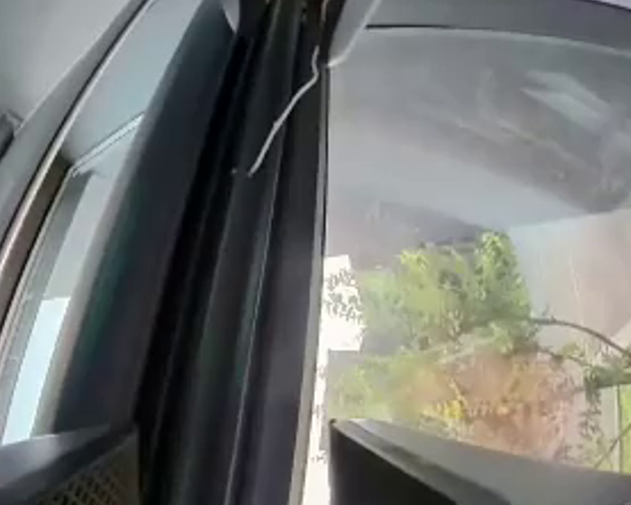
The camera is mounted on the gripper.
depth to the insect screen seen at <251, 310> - 0.147 m
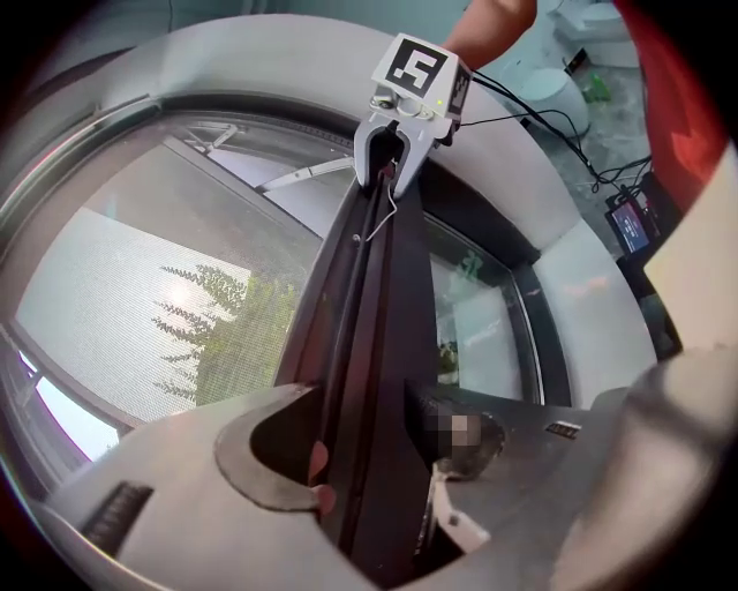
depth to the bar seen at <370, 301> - 0.132 m
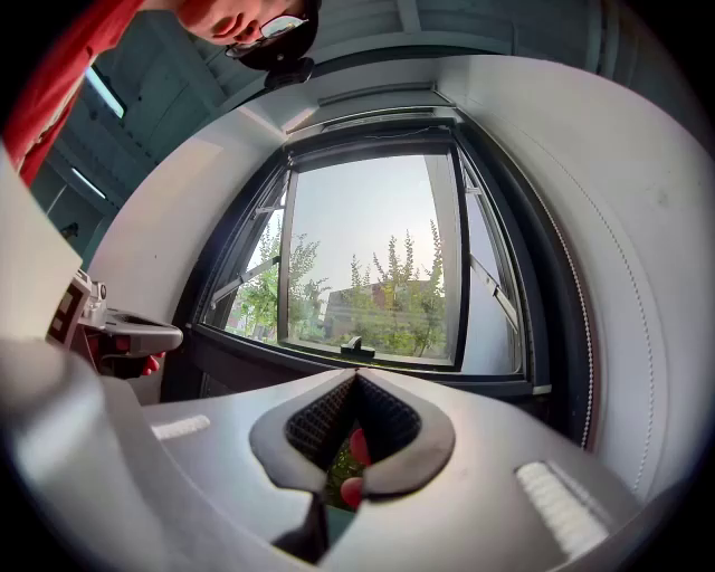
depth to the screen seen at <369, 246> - 0.596 m
